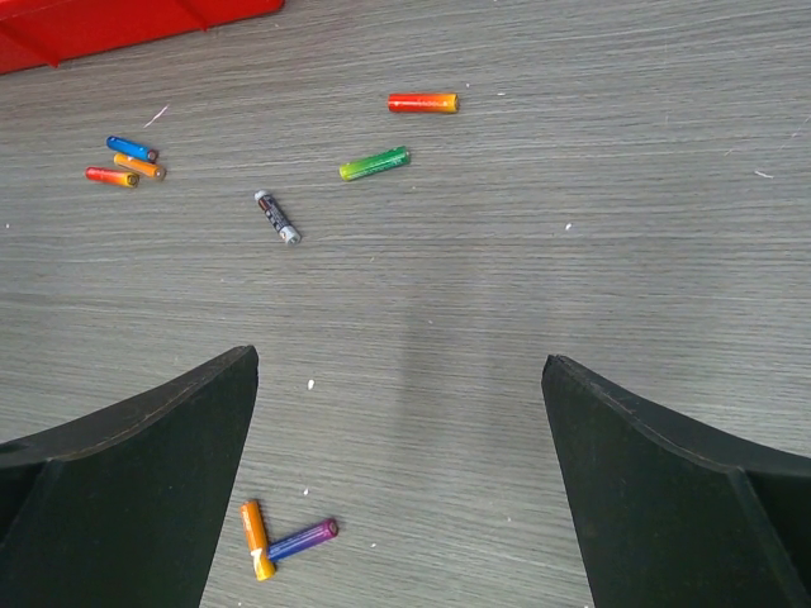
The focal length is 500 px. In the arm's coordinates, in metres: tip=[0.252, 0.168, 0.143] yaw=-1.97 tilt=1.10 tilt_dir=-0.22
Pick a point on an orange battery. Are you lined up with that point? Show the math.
Orange battery: pixel (251, 518)
Going straight down, the gripper lands at: (479, 380)
Error right in the picture ≈ -0.133 m
Error up in the picture ≈ -0.080 m
Picture right, in the arm's axes = (cos(yaw), sin(yaw)) = (cos(-1.97), sin(-1.97)) = (-0.389, -0.921)
Picture up, in the arm's axes = (-sin(yaw), cos(yaw)) = (0.921, -0.389)
Move = error right · picture right + error up · picture up = -0.133 · (-0.389, -0.921) + (-0.080) · (0.921, -0.389) = (-0.022, 0.154) m
New position = tip + move = (0.252, 0.168) + (-0.022, 0.154) = (0.230, 0.322) m
Length of the move = √((-0.022)² + 0.154²) = 0.156 m
Lined up (within 0.02 m)? 0.156 ≥ 0.02, so no
